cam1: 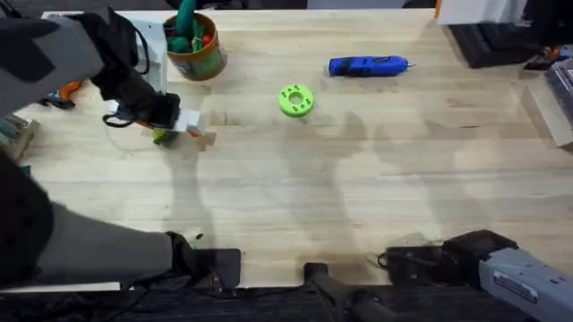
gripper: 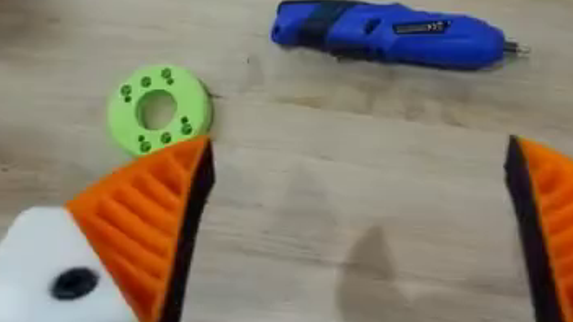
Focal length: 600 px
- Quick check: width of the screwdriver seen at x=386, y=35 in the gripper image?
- Somewhere near 5.2 cm.
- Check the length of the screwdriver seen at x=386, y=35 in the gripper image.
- Roughly 22.2 cm at its longest.
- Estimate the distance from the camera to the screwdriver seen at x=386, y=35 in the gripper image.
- 51.2 cm.
